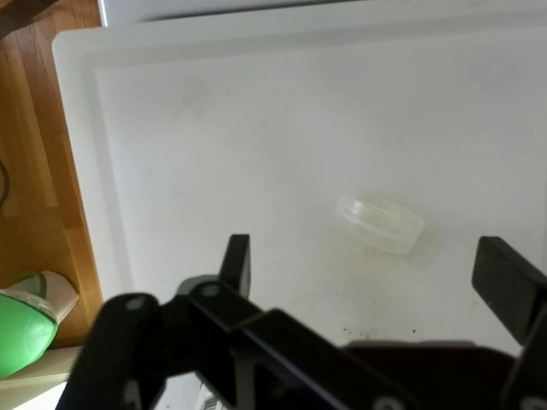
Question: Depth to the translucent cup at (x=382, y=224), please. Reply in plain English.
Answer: Relative to the camera, the translucent cup at (x=382, y=224) sits at a depth of 243 millimeters.

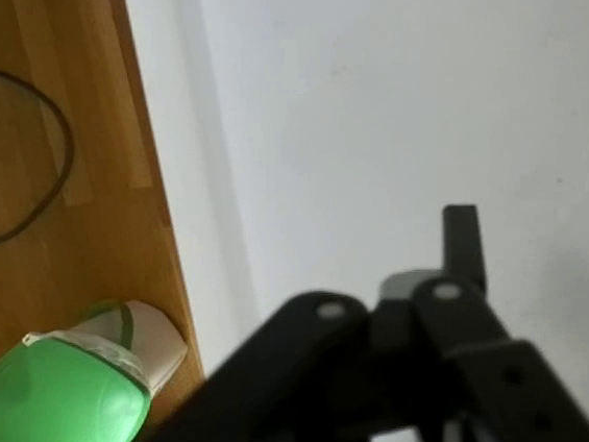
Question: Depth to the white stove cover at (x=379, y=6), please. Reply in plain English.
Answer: Relative to the camera, the white stove cover at (x=379, y=6) sits at a depth of 192 millimeters.

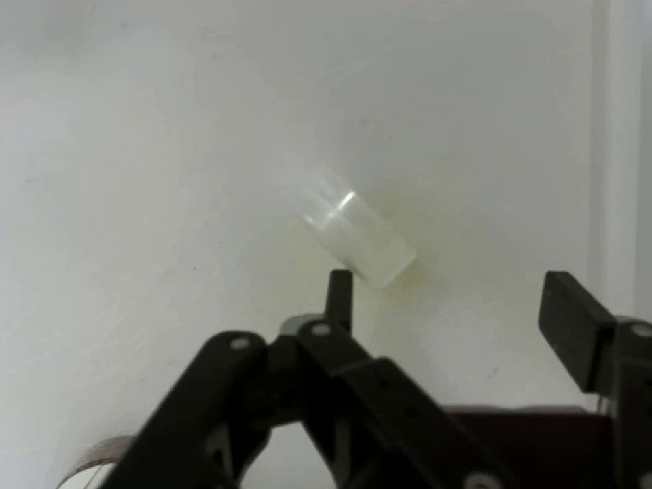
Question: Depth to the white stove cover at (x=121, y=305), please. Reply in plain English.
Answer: Relative to the camera, the white stove cover at (x=121, y=305) sits at a depth of 192 millimeters.

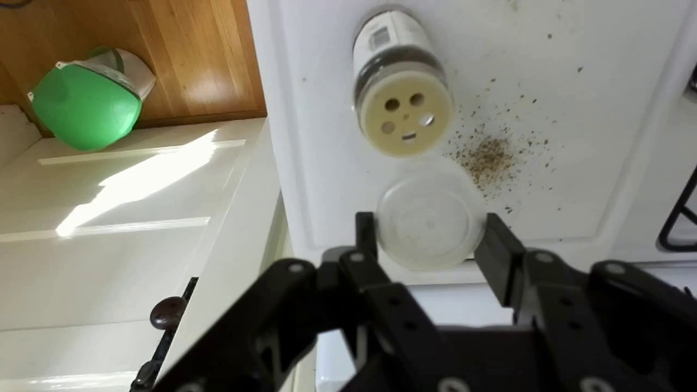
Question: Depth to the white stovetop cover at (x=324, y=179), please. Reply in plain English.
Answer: Relative to the camera, the white stovetop cover at (x=324, y=179) sits at a depth of 316 millimeters.

